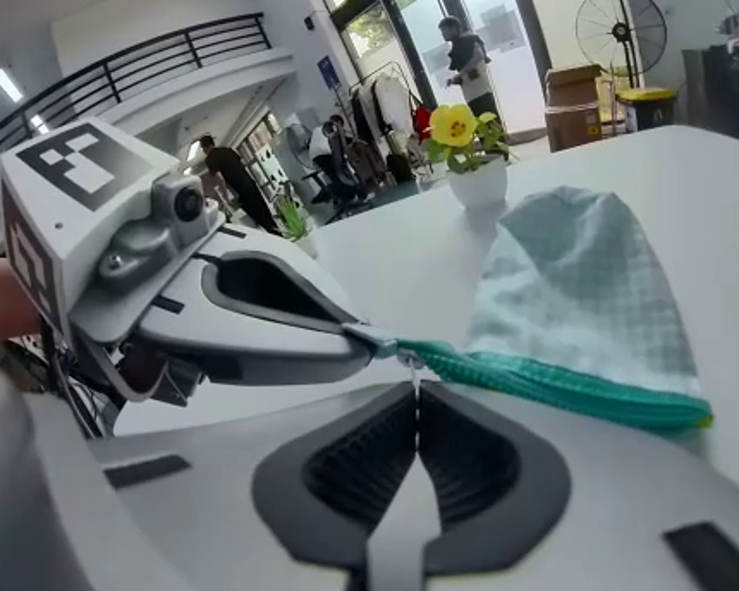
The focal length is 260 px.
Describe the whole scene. In the foreground, grey gripper jaws with black inner pads are at the zipper end of a pale, checked pouch on a white table, and another gripper with black-and-white markers reaches in from the left. A yellow flower in a white pot stands farther back on the table. Behind it is a bright indoor space with several people, a clothes rack, cardboard boxes, a large fan and an upper level with a black railing.
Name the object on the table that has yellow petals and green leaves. A potted flower
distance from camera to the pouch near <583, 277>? Roughly 14.0 cm
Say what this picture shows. Two grippers work at the zipper of a light checked pouch with teal trim on a white table, with a potted flower behind it.
